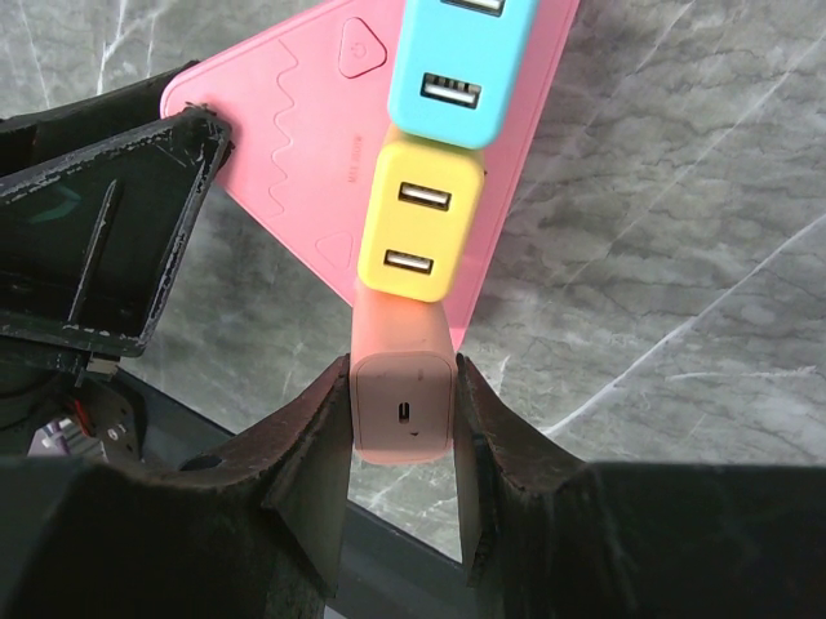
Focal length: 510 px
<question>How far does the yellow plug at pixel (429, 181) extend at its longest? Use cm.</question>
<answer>4.0 centimetres</answer>
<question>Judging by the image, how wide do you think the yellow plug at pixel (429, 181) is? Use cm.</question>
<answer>2.5 centimetres</answer>
